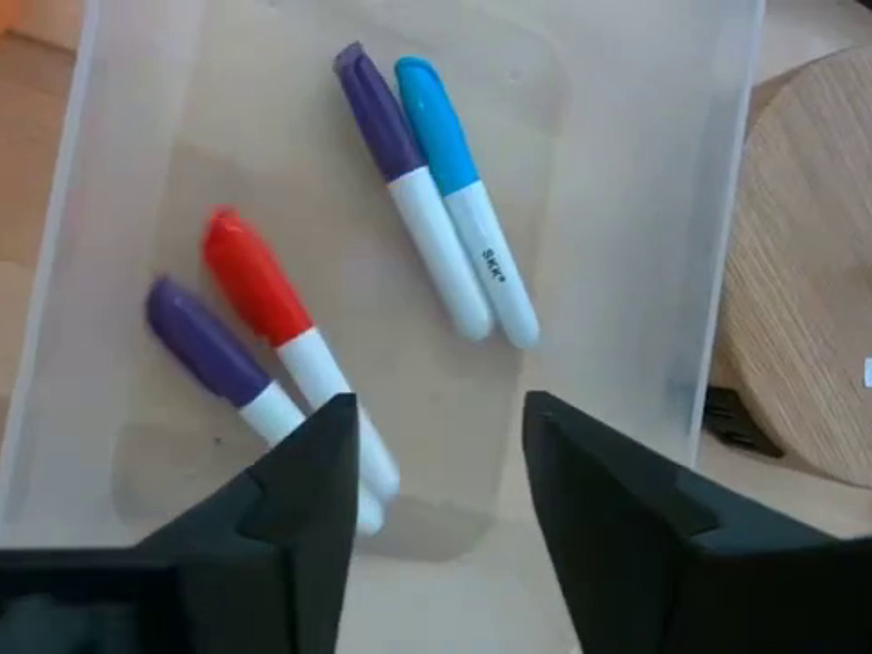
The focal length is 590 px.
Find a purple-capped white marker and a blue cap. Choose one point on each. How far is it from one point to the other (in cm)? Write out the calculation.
Purple-capped white marker: pixel (195, 336), depth ≈ 14.9 cm
Blue cap: pixel (433, 118), depth ≈ 16.3 cm
Gap across the image ≈ 8.5 cm
Depth gap = 16.3 − 14.9 = 1.4 cm
Straight-line distance = √(gap across the image² + depth gap²) = √(8.5² + 1.4²) = 8.6 cm
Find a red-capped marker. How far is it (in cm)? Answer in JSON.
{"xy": [237, 251], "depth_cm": 15.3}
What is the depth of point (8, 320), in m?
0.147
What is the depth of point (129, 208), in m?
0.154
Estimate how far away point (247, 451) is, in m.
0.162
